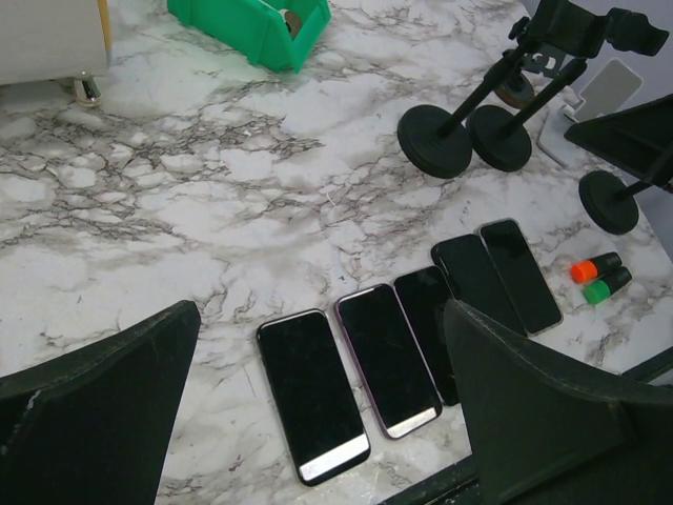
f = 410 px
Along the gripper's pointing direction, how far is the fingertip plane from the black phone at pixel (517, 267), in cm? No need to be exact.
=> Approximately 24 cm
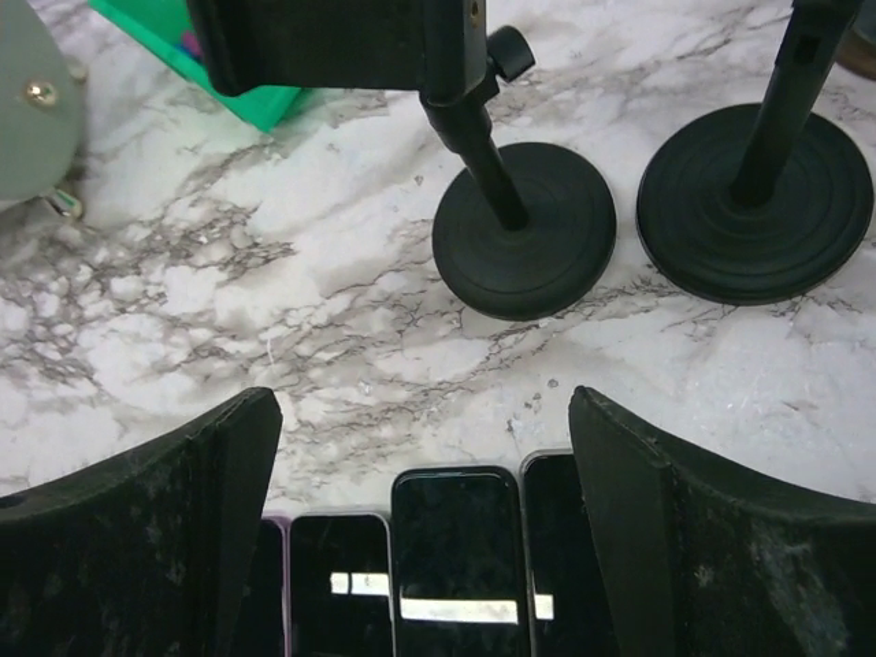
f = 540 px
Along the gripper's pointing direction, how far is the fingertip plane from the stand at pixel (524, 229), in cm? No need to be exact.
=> Approximately 17 cm
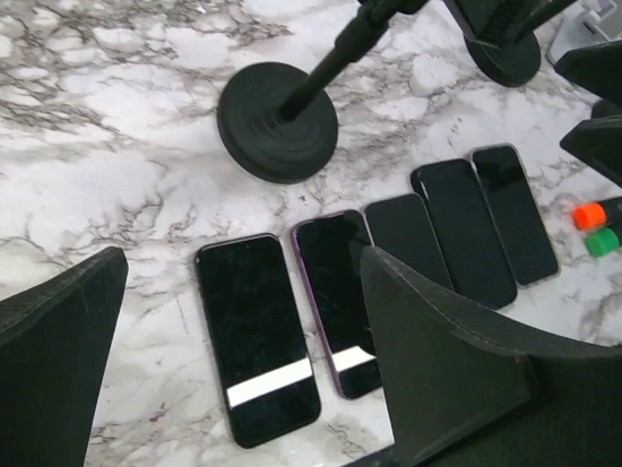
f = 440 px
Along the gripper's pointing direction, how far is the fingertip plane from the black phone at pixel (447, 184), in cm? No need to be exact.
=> Approximately 21 cm
